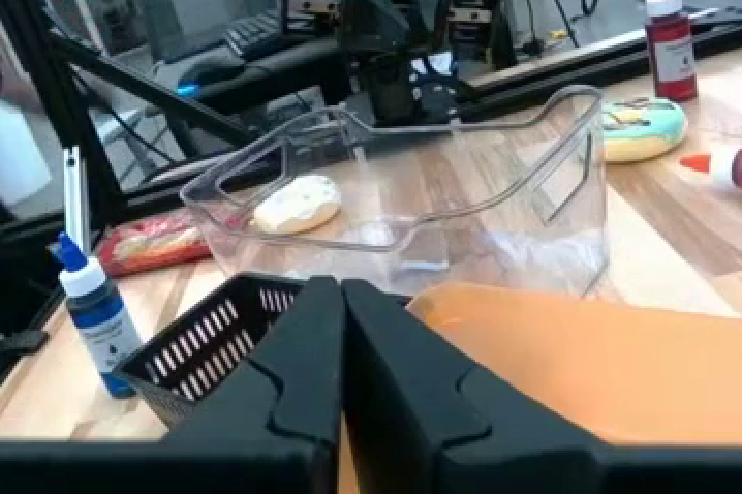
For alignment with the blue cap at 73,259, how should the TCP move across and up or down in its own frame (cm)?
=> 14.5cm to the left, 13.9cm down
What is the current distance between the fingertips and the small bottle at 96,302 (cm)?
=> 35.8cm
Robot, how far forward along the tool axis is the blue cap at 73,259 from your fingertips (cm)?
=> 29.9cm
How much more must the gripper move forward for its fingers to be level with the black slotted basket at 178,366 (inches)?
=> 9.9in
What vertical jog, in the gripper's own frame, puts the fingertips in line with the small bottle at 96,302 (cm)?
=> 16.6cm down
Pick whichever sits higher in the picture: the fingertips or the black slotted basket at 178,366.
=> the fingertips
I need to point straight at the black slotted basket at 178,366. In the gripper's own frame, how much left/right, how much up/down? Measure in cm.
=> 7.2cm to the left, 18.9cm down
